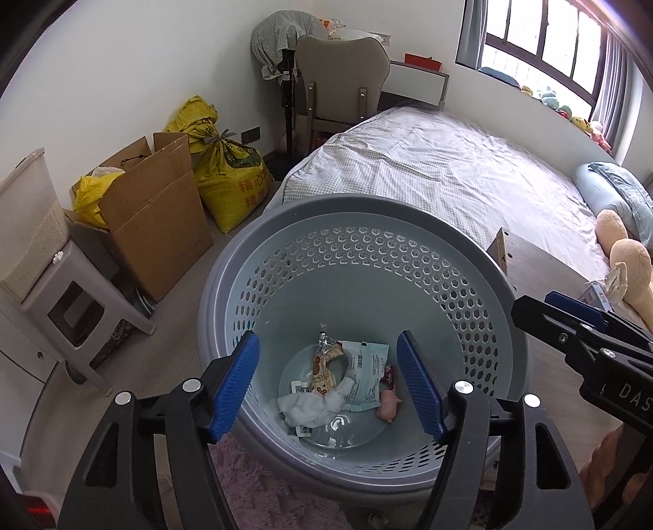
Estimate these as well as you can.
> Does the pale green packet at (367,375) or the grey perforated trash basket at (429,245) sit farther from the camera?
the pale green packet
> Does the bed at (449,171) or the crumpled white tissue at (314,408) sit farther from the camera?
the bed
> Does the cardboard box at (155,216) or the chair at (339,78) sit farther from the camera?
the chair
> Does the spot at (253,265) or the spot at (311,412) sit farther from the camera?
the spot at (311,412)
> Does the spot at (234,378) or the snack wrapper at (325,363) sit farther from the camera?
the snack wrapper at (325,363)
